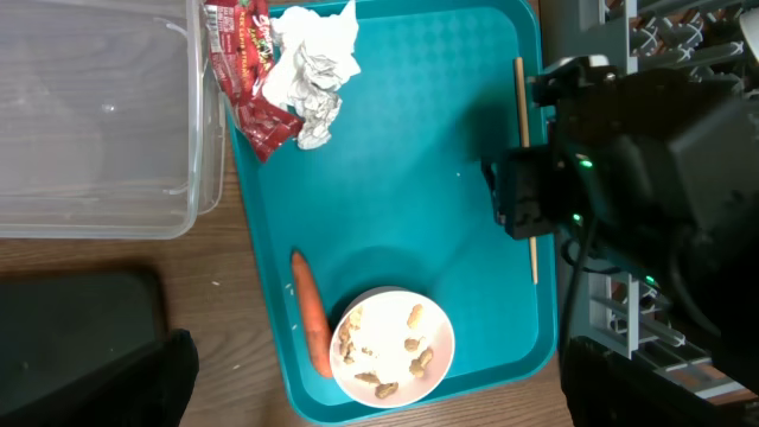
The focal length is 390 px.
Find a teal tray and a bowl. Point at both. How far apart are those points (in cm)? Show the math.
Teal tray: pixel (375, 201), depth ≈ 38.3 cm
Bowl: pixel (386, 304), depth ≈ 39.1 cm
Offset across the image ≈ 10.5 cm
Depth offset = 39.1 − 38.3 = 0.8 cm
Straight-line distance = √(offset across the image² + depth offset²) = √(10.5² + 0.8²) = 10.5 cm
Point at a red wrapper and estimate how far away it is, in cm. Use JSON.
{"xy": [238, 25], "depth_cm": 30.9}
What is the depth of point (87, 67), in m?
0.33
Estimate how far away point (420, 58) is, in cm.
36.8
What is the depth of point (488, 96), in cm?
38.4
